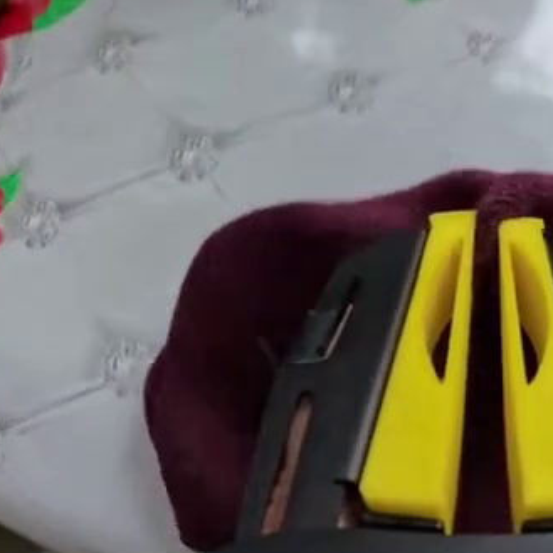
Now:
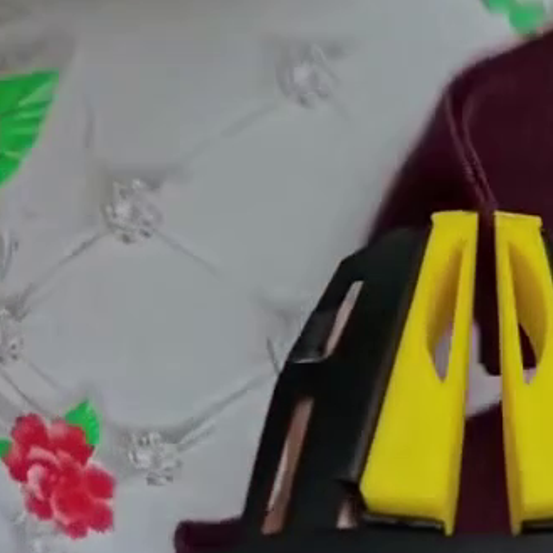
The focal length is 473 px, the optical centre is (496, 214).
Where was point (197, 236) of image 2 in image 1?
[145, 78]
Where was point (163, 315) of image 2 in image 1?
[97, 123]
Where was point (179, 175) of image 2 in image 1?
[150, 43]
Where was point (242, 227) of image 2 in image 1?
[177, 78]
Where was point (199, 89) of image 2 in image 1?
[185, 1]
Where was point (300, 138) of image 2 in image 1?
[237, 35]
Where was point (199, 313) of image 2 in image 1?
[121, 126]
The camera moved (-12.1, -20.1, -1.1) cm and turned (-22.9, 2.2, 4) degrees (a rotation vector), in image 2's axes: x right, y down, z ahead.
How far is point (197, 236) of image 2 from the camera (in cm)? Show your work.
Match in image 1: (145, 78)
Lens distortion: too large to triangulate
Estimated depth ≈ 23.6 cm
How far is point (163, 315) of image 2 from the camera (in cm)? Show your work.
Match in image 1: (97, 123)
Lens distortion: too large to triangulate
Estimated depth ≈ 22.8 cm
